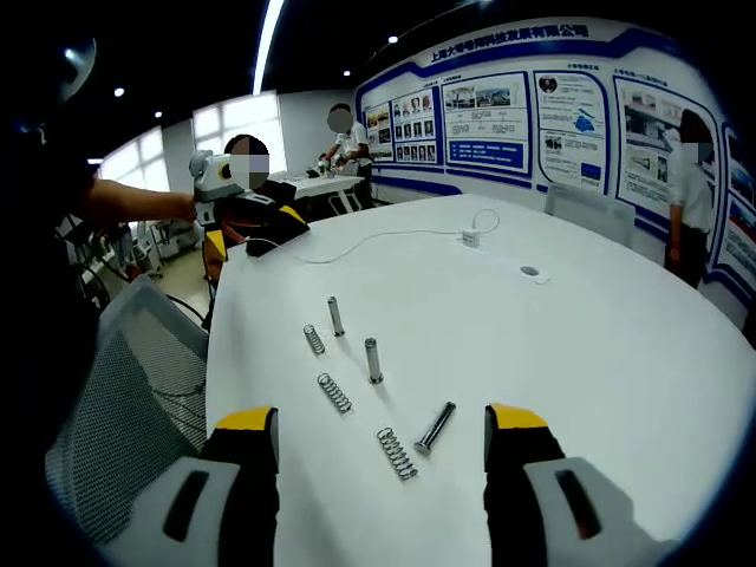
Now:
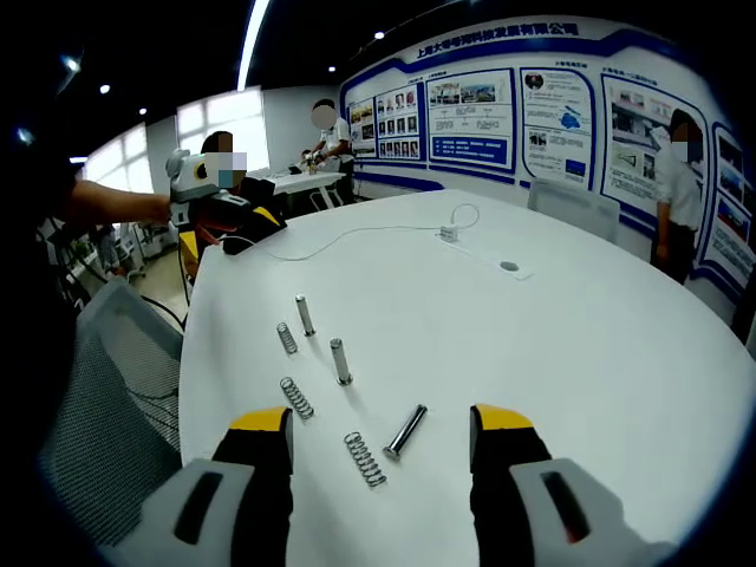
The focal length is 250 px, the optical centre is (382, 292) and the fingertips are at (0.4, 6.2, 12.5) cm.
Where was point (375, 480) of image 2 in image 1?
[406, 473]
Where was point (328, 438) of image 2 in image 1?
[363, 433]
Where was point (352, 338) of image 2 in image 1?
[382, 337]
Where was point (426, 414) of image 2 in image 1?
[454, 411]
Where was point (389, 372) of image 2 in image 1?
[418, 371]
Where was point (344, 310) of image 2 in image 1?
[372, 311]
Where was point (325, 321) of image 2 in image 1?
[352, 322]
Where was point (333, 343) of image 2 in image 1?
[368, 342]
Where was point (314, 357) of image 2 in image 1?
[345, 356]
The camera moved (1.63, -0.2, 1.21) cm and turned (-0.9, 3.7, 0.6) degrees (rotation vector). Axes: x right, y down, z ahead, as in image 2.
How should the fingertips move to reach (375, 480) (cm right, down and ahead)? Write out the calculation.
Same point in image 1: (406, 473)
Lens distortion: too large to triangulate
Depth by eye ≈ 16.0 cm
Right of the camera ≈ -0.6 cm
Down from the camera ≈ 15.2 cm
From the fingertips = (right, down, depth) - fingertips = (-0.6, 15.2, 16.0) - (0.4, 6.2, 12.5) = (-1.0, 9.0, 3.5) cm
Is that point where the fingertips would close? no
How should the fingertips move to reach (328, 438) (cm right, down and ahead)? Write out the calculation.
Same point in image 1: (363, 433)
Lens distortion: too large to triangulate
Depth by eye ≈ 19.7 cm
Right of the camera ≈ -4.9 cm
Down from the camera ≈ 13.4 cm
From the fingertips = (right, down, depth) - fingertips = (-4.9, 13.4, 19.7) - (0.4, 6.2, 12.5) = (-5.3, 7.2, 7.2) cm
Is that point where the fingertips would close? no
